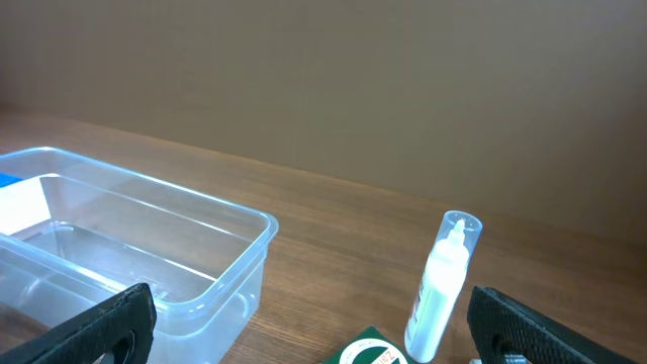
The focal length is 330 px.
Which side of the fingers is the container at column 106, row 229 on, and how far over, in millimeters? It comes to 263 millimeters left.
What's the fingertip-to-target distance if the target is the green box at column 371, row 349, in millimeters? 209 millimeters from the fingertips.
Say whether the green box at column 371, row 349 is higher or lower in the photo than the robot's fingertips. The green box at column 371, row 349 is lower in the photo.
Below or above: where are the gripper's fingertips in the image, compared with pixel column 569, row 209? The gripper's fingertips appear below pixel column 569, row 209 in the image.
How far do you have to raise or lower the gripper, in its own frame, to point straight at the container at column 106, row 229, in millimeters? It's 147 millimeters down.
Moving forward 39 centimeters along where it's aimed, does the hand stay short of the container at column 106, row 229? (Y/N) N.
